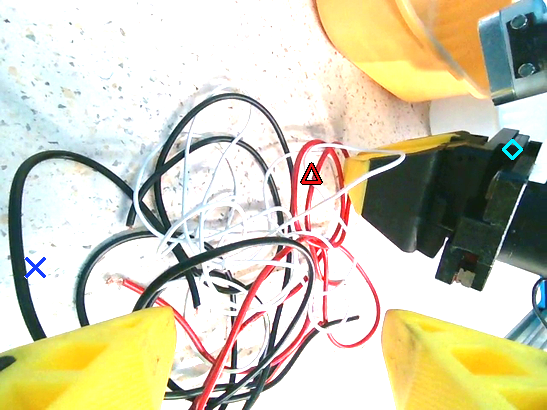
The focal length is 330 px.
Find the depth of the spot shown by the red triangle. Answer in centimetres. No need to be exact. 22 centimeters
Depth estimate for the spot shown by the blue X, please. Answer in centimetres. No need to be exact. 13 centimeters
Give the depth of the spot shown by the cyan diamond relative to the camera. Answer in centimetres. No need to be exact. 16 centimeters
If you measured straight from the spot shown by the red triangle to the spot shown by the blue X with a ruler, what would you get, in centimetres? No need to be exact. 16 centimeters
